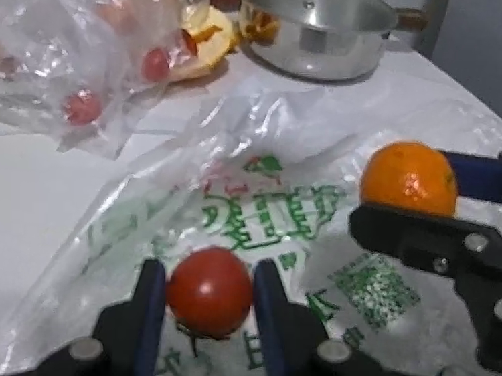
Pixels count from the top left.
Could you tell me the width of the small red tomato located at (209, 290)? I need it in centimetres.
About 2.7cm.
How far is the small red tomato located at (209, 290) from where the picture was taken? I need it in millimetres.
114mm or so.
